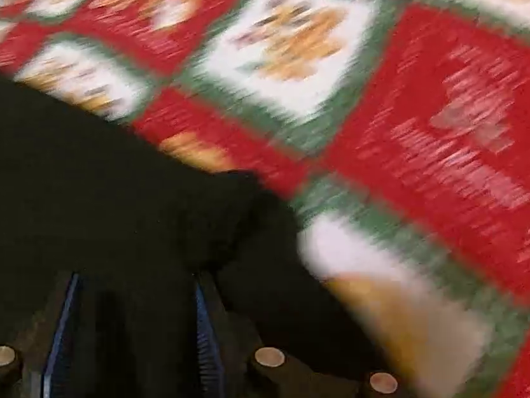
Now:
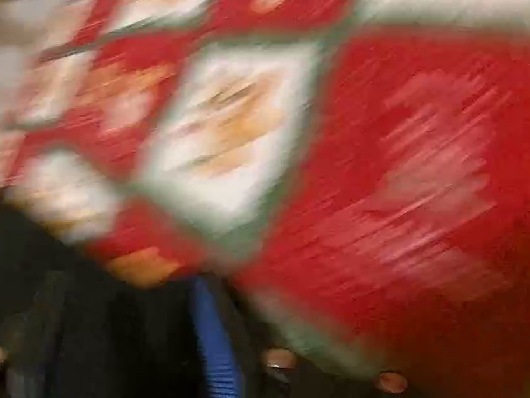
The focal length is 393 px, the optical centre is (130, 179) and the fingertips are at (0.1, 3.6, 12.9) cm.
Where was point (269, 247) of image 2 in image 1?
[328, 141]
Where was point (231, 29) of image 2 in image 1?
out of view
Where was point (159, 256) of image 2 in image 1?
[202, 142]
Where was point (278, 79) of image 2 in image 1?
[343, 17]
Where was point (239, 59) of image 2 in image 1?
out of view
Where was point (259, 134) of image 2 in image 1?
[321, 54]
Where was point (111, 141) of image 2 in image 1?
[143, 38]
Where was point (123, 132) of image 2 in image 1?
[160, 33]
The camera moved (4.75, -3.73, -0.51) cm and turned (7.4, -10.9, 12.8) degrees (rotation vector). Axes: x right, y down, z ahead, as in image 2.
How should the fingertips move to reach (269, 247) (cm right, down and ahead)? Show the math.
Match in image 1: (328, 141)
Lens distortion: too large to triangulate
Estimated depth ≈ 11.7 cm
Right of the camera ≈ 4.4 cm
Down from the camera ≈ 2.1 cm
Offset = (right, down, depth) - fingertips = (4.4, 2.1, 11.7) - (0.1, 3.6, 12.9) = (4.3, -1.5, -1.2) cm
Is that point where the fingertips would close? no
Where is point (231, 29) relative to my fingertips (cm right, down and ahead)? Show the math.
Match in image 1: out of view, so can't triangulate
Estimated depth ≈ 17.9 cm
Right of the camera ≈ 5.0 cm
Down from the camera ≈ -7.4 cm
Offset = (right, down, depth) - fingertips = (5.0, -7.4, 17.9) - (0.1, 3.6, 12.9) = (4.9, -11.0, 5.0) cm
Is that point where the fingertips would close? no
